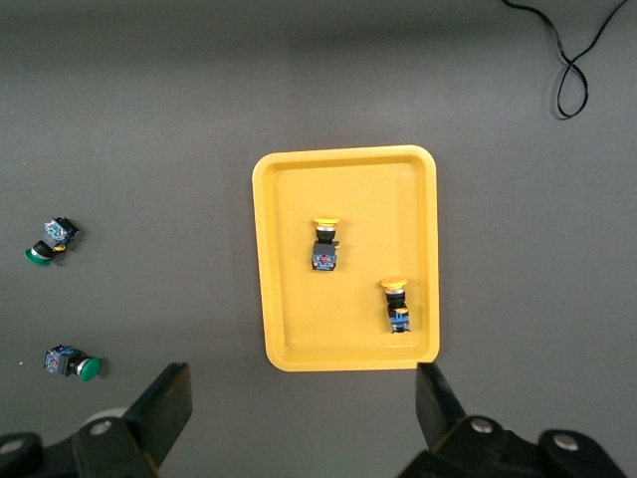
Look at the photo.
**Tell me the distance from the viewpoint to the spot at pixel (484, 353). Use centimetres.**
60.6 cm.

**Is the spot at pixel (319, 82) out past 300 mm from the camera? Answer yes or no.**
Yes.

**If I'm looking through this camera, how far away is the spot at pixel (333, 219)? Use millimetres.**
594 mm.

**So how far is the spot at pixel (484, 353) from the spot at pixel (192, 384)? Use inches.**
19.0 in.

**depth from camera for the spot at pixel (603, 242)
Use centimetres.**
57.0 cm.

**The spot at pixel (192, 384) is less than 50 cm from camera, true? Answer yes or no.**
No.

